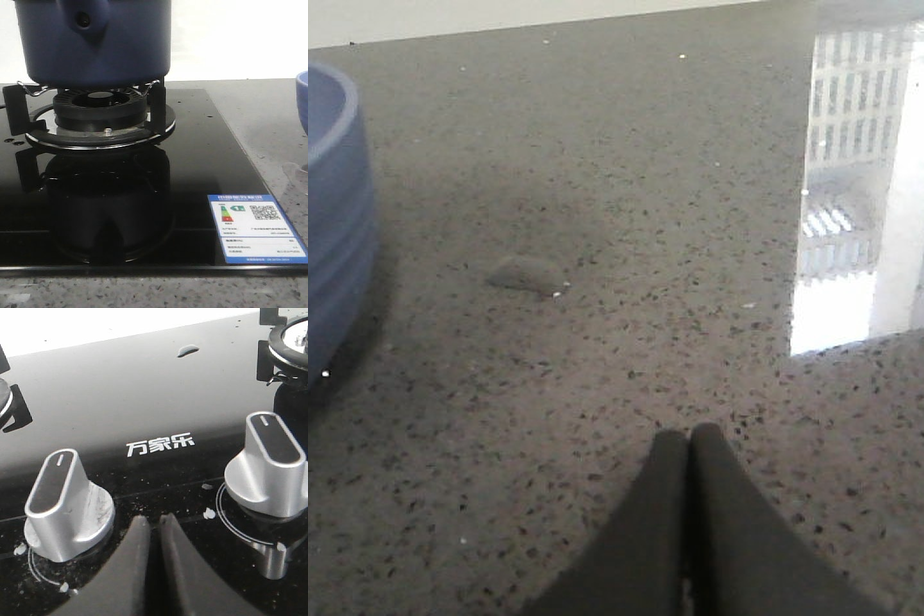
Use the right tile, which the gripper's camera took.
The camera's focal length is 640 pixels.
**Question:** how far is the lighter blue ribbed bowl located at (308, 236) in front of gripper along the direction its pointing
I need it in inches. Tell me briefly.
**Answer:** Estimated 1.4in.

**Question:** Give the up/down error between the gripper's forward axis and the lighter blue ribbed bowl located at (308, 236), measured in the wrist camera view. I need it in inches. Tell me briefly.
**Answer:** About 1.4in up.

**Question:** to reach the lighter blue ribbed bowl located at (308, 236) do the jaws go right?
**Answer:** no

